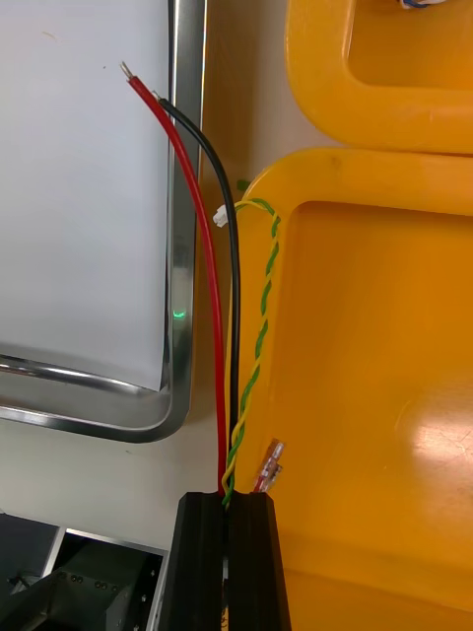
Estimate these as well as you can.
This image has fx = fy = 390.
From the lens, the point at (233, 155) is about 7in away.
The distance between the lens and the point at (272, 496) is 10in.
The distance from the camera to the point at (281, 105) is 7in.
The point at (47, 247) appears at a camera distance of 8in.
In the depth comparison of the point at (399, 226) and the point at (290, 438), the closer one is the point at (399, 226).
